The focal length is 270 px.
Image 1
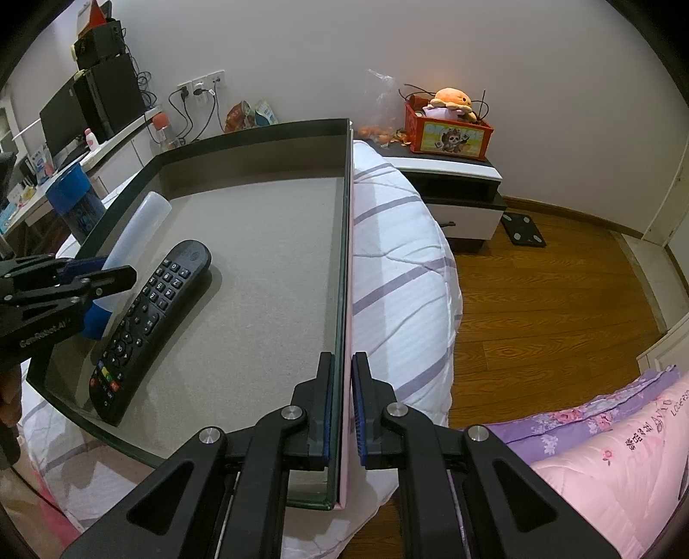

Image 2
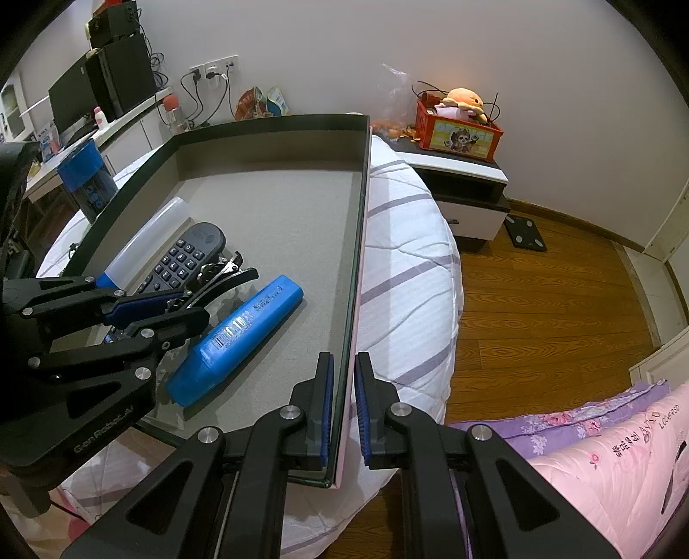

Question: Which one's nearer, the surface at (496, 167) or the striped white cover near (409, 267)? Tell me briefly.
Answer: The striped white cover near (409, 267) is closest.

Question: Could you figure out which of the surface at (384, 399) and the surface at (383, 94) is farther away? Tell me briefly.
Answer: I'd go with the surface at (383, 94).

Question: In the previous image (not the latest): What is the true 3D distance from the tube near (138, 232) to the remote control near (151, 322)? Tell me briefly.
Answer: Roughly 75 mm.

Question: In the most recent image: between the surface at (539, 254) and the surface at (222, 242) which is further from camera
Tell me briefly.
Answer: The surface at (539, 254) is the farther one.

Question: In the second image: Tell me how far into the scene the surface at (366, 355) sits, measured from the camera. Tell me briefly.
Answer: Close to 112 mm.

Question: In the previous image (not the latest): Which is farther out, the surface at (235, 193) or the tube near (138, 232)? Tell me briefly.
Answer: I think the surface at (235, 193).

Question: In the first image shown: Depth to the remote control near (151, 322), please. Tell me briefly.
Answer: The depth is 147 mm.

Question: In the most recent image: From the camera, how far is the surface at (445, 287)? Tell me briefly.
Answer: 184 mm.

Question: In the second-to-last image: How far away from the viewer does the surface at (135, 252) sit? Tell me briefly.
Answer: Its depth is about 163 mm.

